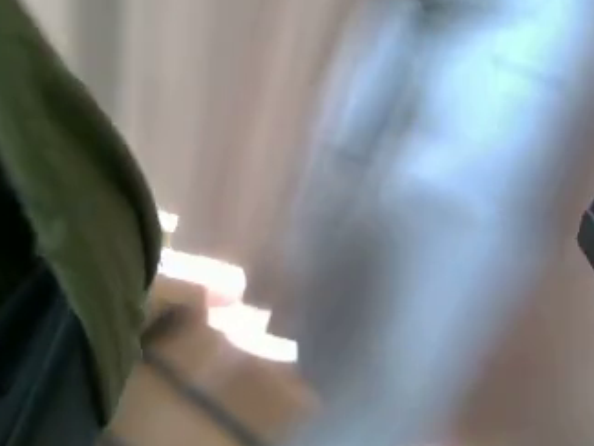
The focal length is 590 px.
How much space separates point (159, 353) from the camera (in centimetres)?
105.2

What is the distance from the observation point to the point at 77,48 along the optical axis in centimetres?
90.8

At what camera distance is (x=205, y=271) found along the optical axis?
1080 mm

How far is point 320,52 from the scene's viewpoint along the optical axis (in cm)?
71.8

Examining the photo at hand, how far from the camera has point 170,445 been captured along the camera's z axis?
3.122 ft

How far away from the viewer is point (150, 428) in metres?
0.963

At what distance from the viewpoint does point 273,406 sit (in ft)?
3.395

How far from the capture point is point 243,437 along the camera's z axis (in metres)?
0.982
